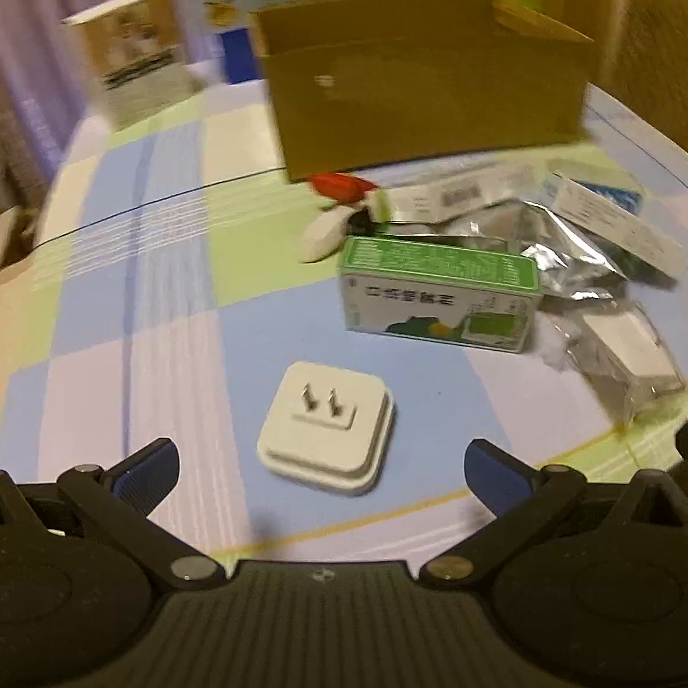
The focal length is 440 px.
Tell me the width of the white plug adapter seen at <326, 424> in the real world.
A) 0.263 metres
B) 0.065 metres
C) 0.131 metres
B
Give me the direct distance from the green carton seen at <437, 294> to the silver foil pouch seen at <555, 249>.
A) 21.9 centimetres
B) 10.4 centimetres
B
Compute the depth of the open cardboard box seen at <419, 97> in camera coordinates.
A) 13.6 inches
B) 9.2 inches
A
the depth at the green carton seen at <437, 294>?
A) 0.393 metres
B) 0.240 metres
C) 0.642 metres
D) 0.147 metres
B
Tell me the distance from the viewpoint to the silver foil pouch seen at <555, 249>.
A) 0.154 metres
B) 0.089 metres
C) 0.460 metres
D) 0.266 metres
D
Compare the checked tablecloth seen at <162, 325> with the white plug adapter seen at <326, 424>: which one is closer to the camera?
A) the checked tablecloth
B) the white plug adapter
B
